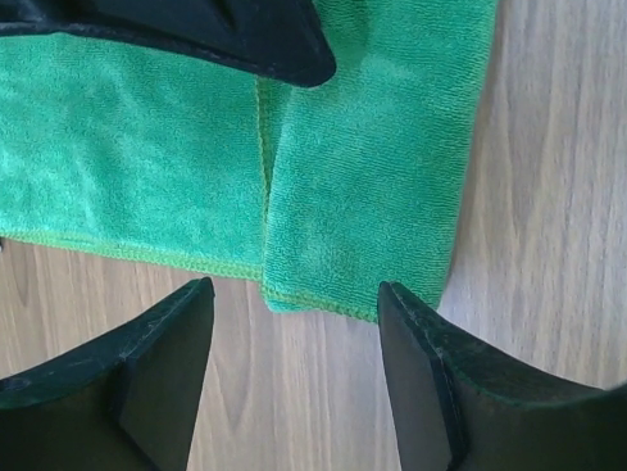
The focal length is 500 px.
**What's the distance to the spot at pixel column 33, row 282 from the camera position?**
Approximately 306 millimetres.

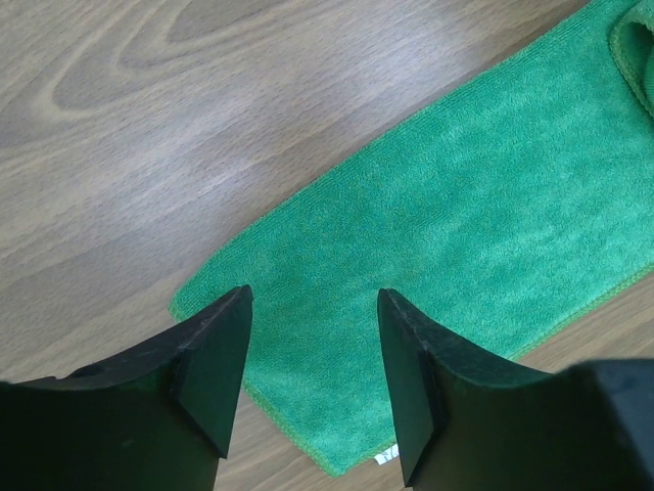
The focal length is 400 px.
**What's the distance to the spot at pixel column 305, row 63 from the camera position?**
Approximately 183 millimetres.

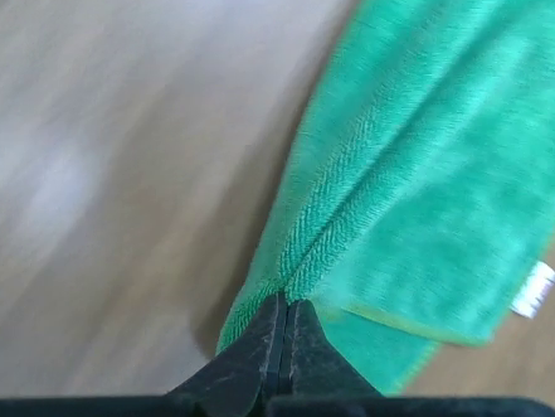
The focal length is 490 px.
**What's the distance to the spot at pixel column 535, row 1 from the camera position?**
Approximately 204 millimetres.

